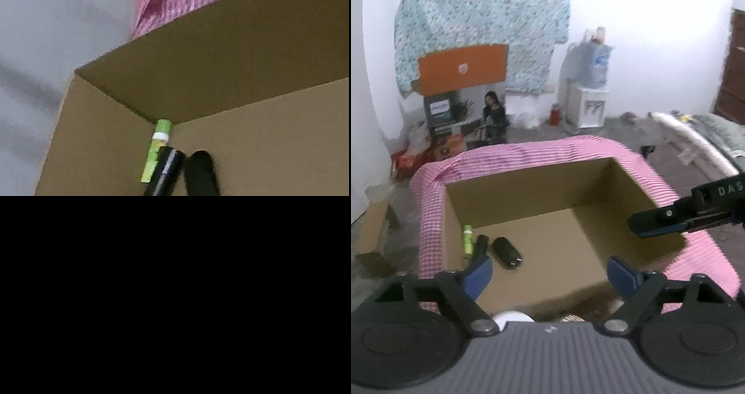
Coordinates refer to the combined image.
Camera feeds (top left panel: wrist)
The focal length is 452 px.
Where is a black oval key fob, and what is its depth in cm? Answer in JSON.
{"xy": [202, 184], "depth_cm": 38.5}
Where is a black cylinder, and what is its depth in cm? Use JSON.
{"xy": [159, 192], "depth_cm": 41.8}
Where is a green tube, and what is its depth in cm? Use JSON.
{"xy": [154, 149], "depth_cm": 45.3}
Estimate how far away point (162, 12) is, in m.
0.58
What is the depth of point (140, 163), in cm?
45.0
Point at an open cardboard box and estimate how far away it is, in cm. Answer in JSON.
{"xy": [260, 35], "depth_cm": 32.3}
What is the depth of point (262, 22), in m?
0.31
